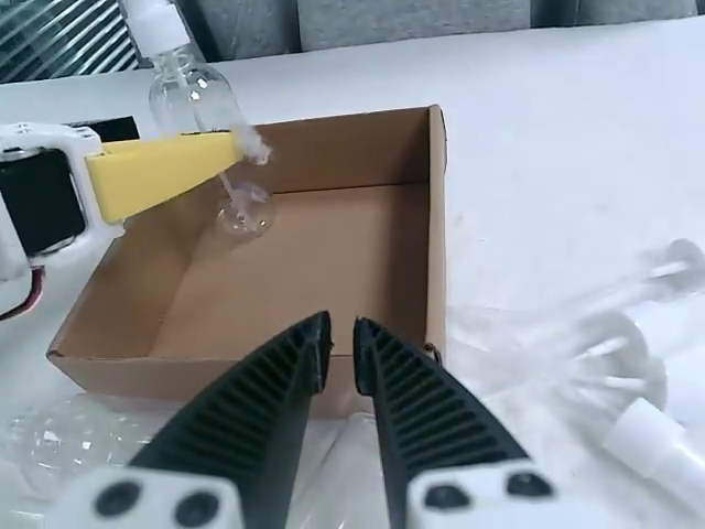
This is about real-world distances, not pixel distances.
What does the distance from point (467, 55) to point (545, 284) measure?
0.779ft

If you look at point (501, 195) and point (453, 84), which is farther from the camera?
point (453, 84)

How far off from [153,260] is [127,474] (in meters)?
0.207

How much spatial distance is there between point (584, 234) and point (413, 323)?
105mm

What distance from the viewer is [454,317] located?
242 millimetres

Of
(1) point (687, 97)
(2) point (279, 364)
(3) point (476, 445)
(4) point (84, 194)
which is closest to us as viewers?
(3) point (476, 445)

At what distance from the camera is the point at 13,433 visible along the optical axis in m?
0.242

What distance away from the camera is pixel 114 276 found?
236 mm

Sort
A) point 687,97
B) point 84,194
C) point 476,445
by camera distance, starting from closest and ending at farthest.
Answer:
point 476,445, point 84,194, point 687,97

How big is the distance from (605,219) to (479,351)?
106 millimetres

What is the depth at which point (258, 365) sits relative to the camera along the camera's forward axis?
0.371 ft

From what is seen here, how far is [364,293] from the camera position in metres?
0.256

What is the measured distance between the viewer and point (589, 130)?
0.318 meters

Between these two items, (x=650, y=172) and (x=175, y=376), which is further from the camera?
(x=650, y=172)

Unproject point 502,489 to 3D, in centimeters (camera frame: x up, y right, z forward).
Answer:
(-3.3, 2.1, 7.4)

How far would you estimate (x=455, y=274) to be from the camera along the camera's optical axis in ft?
0.854

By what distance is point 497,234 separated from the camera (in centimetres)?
27.4

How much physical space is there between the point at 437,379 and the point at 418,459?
0.026m

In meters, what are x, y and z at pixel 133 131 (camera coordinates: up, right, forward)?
(0.065, -0.113, 0.244)

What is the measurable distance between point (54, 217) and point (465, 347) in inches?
6.91

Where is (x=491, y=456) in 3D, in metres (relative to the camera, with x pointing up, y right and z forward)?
(-0.032, 0.022, 0.084)

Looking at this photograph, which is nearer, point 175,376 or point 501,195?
point 175,376

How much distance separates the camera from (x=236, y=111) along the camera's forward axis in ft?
0.860
